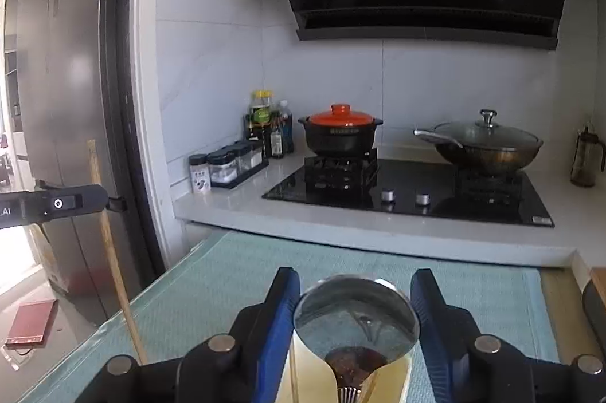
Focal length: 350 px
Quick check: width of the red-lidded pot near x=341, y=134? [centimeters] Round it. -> My estimate is 20 cm.
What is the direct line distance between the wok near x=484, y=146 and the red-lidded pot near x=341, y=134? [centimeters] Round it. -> My estimate is 39 cm.
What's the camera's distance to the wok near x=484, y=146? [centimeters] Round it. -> About 81 cm.
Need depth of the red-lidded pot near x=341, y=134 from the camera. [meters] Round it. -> About 0.97 m.
